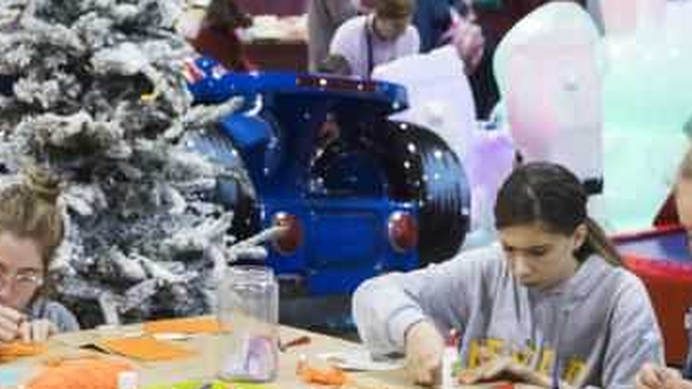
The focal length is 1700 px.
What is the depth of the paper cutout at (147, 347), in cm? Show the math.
Endpoints: (96, 348), (183, 348)
Actual size ≈ 19.7 cm
Apparent size = 183 − 96 = 87 px
Distance from the camera = focal length × actual size ÷ apparent size = 1700 × 19.7 ÷ 87 = 384.9 cm
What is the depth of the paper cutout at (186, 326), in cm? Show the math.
Endpoints: (145, 331), (218, 325)
Actual size ≈ 17.9 cm
Apparent size = √((218 − 145)² + (331 − 325)²) = 73 px
Distance from the camera = focal length × actual size ÷ apparent size = 1700 × 17.9 ÷ 73 = 416.8 cm
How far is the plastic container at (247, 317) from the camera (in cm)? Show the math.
Endpoints: (247, 266), (247, 382)
Actual size ≈ 23.8 cm
Apparent size = 382 − 266 = 116 px
Distance from the camera = focal length × actual size ÷ apparent size = 1700 × 23.8 ÷ 116 = 348.8 cm
